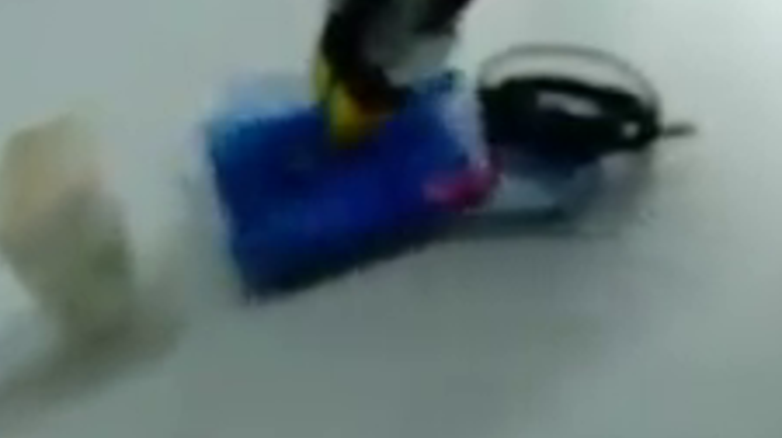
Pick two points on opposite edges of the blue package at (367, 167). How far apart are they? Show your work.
Physical size ≈ 12.5 cm
Endpoints: (222, 204), (474, 141)
Apparent size = √((474 − 222)² + (204 − 141)²) = 260 px
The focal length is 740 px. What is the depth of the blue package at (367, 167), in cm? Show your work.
Depth = focal length × physical size ÷ apparent size = 740 × 12.5 ÷ 260 = 35.6 cm
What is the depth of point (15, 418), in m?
0.28
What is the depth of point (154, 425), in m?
0.28
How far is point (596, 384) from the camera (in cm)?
27.8
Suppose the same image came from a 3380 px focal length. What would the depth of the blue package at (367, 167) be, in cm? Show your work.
Depth = focal length × physical size ÷ apparent size = 3380 × 12.5 ÷ 260 = 162.5 cm
